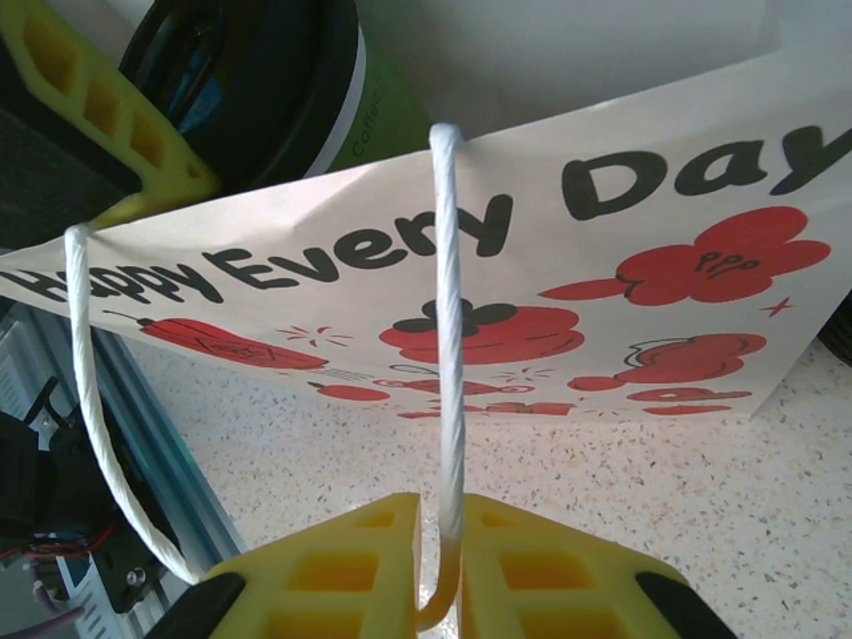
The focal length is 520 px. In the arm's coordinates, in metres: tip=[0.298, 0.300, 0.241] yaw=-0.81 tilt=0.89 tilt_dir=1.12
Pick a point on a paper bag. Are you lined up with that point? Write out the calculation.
Paper bag: pixel (658, 233)
Spot straight below the gripper: (599, 517)
Error right in the picture: about 0.045 m
Error up in the picture: about 0.048 m
Picture right, in the arm's axes = (cos(yaw), sin(yaw)) = (cos(-0.81), sin(-0.81)) = (0.689, -0.724)
Picture up, in the arm's axes = (-sin(yaw), cos(yaw)) = (0.724, 0.689)
Move = error right * picture right + error up * picture up = 0.045 * (0.689, -0.724) + 0.048 * (0.724, 0.689) = (0.066, 0.000) m
New position = tip + move = (0.298, 0.300) + (0.066, 0.000) = (0.364, 0.300) m
Distance to move = sqrt(0.066^2 + 0.000^2) = 0.066 m
Lined up (within 0.02 m)? 0.066 >= 0.02, so no
